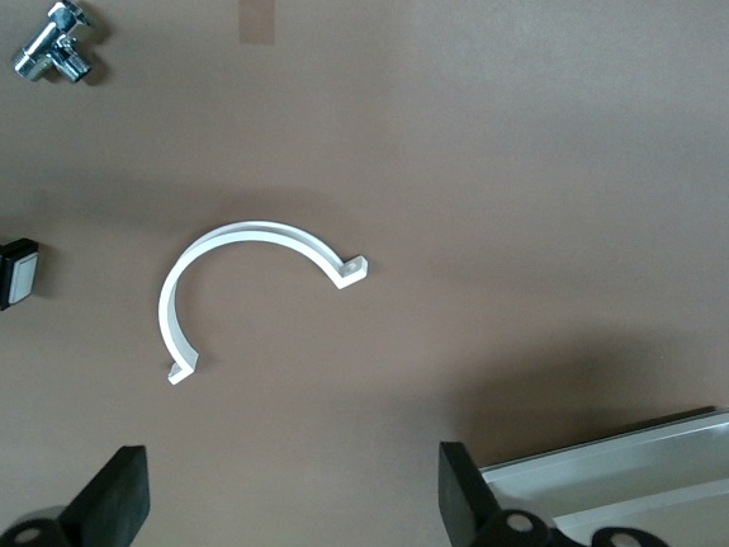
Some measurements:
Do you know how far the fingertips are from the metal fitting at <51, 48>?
approx. 30.2 cm
